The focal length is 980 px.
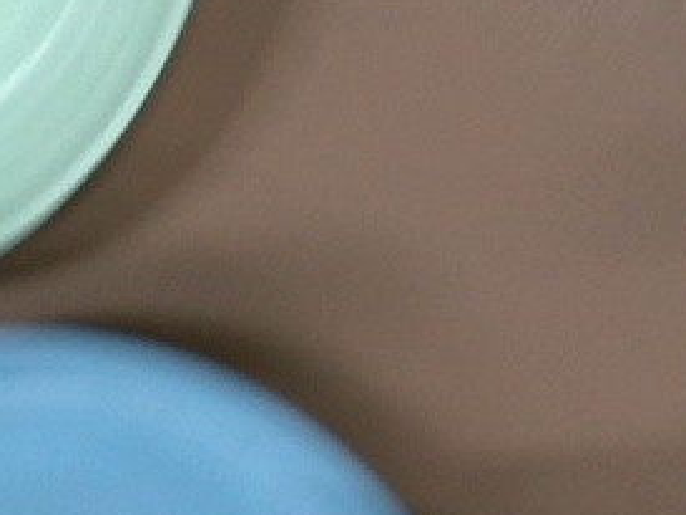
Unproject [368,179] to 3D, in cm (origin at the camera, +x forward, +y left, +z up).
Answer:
(21.8, -0.6, 1.7)

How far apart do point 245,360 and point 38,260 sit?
0.173 ft

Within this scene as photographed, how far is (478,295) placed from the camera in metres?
0.220

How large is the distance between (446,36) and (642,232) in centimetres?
6.1

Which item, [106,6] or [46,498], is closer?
[106,6]

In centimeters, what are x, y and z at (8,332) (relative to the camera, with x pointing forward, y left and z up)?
(21.5, 7.3, -1.7)

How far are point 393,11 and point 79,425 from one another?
118mm

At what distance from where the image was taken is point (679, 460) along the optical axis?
0.223 meters

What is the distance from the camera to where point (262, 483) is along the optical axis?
0.734ft

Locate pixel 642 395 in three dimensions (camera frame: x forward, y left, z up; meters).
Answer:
(0.221, -0.069, -0.032)

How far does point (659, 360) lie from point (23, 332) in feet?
0.468

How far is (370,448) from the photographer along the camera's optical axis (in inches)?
8.96

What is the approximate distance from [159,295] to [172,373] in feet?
0.064

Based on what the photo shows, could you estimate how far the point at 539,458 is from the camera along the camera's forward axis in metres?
0.226

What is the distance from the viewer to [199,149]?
0.219 meters

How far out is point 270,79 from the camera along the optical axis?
0.215 metres

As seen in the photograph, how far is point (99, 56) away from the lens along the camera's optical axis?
207 millimetres

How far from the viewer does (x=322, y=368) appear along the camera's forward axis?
0.225 metres

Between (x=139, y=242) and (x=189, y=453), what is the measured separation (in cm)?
5.0
